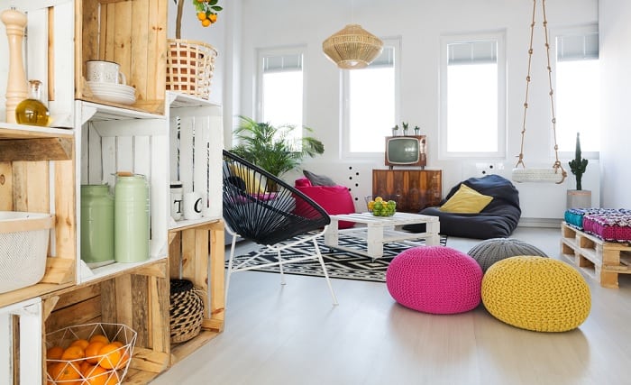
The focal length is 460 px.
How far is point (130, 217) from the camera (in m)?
1.477
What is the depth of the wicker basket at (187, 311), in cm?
184.4
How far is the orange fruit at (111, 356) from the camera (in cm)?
146.1
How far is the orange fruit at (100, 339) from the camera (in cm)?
156.8
